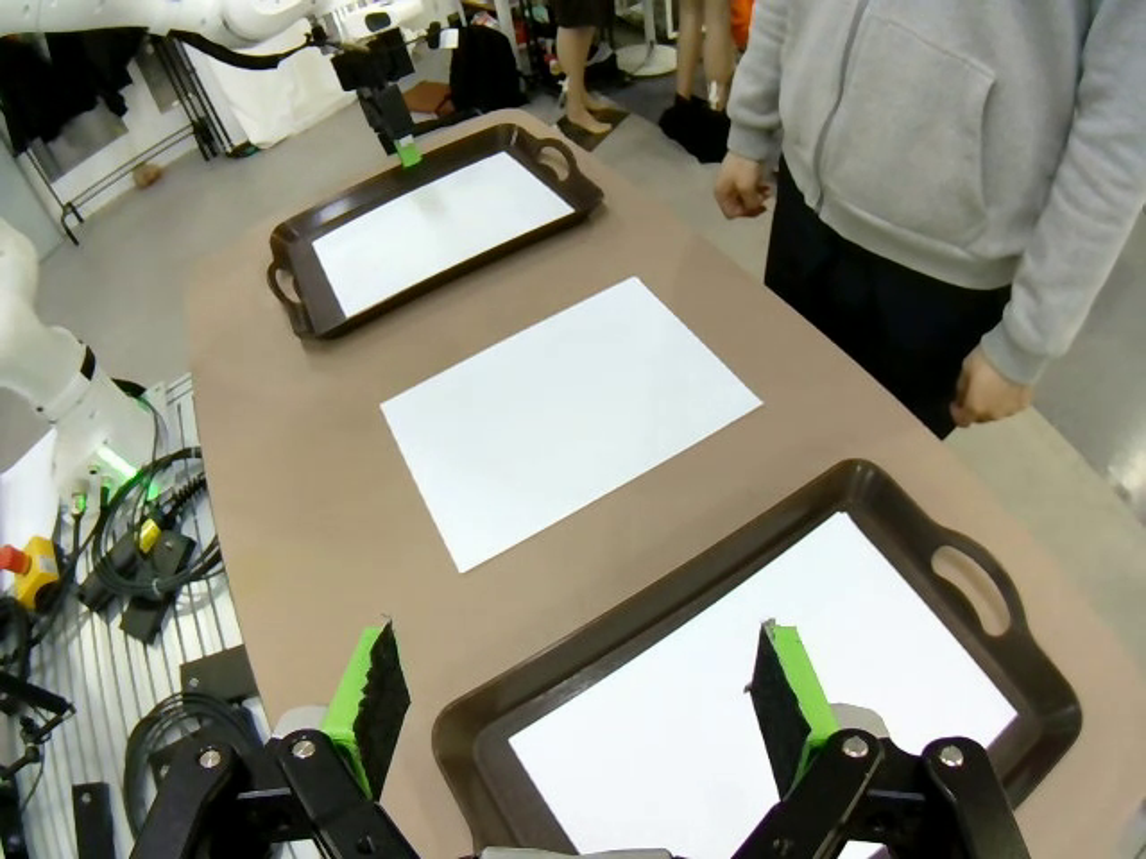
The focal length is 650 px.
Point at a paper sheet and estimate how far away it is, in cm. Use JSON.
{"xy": [595, 394], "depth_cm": 58.2}
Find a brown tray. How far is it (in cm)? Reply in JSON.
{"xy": [504, 806], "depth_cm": 38.7}
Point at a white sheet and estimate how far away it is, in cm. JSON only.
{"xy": [491, 201], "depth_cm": 78.6}
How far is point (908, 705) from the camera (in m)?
0.38
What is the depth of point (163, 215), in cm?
288.8
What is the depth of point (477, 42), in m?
2.52
